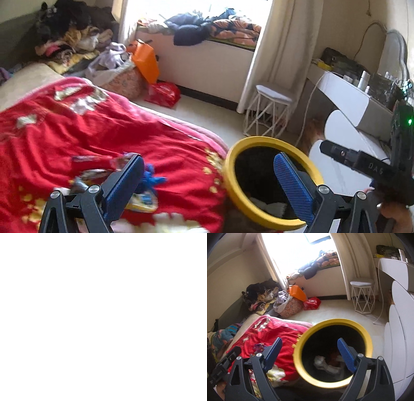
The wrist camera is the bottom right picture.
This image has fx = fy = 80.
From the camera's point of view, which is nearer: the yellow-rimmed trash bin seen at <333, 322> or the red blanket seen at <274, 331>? The yellow-rimmed trash bin, it seems.
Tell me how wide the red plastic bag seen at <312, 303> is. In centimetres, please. Close to 36.5 centimetres.
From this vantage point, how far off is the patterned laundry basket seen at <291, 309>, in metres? About 1.574 metres from the camera.
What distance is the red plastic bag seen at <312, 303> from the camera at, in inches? Maybe 61.0 inches.
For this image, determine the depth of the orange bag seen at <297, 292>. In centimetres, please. Roughly 154.1 centimetres.
